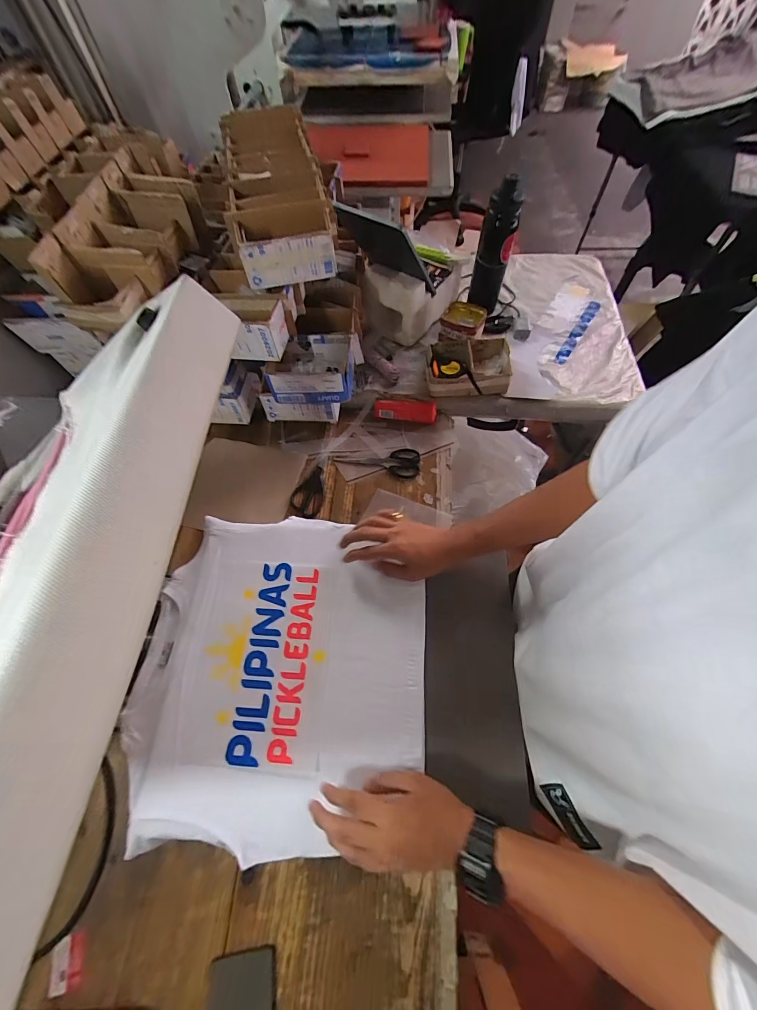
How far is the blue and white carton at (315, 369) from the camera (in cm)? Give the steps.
Edges: (264, 371), (354, 371)
True size parallel to the image plane ≈ 17.5 cm
Apparent size = 354 − 264 = 90 px
Focal length ≈ 370 px
Depth = focal length × true size ÷ apparent size = 370 × 17.5 ÷ 90 = 71.9 cm
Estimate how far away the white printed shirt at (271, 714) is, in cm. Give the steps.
Edges: (271, 524), (271, 862)
True size parallel to the image plane ≈ 46.6 cm
Apparent size = 862 − 524 = 338 px
Depth = focal length × true size ÷ apparent size = 370 × 46.6 ÷ 338 = 51.0 cm
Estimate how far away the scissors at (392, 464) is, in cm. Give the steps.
Edges: (333, 459), (420, 459)
True size parallel to the image plane ≈ 18.6 cm
Apparent size = 420 − 333 = 87 px
Depth = focal length × true size ÷ apparent size = 370 × 18.6 ÷ 87 = 79.1 cm
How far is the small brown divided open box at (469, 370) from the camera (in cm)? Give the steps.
Edges: (427, 371), (511, 371)
True size parallel to the image plane ≈ 18.8 cm
Apparent size = 511 − 427 = 84 px
Depth = focal length × true size ÷ apparent size = 370 × 18.8 ÷ 84 = 82.8 cm
